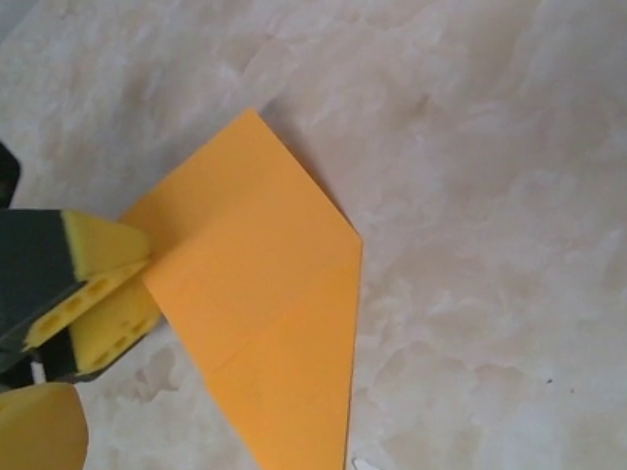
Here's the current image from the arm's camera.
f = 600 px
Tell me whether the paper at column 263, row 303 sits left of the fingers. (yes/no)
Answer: Yes
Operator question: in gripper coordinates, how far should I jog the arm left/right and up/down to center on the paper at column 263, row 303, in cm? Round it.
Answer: Left 5 centimetres, down 10 centimetres
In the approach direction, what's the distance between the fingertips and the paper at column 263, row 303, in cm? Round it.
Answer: 16 centimetres
